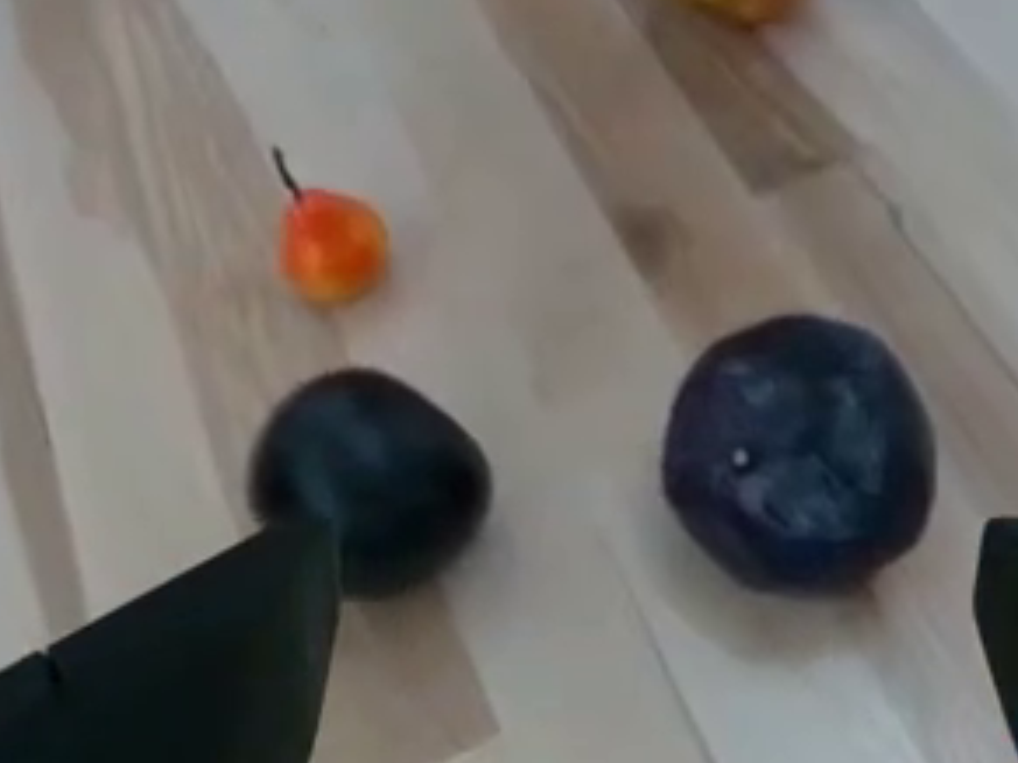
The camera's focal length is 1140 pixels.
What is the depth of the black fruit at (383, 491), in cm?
26.6
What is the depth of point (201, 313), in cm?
34.9
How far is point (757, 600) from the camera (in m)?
0.28
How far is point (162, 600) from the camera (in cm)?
8.5
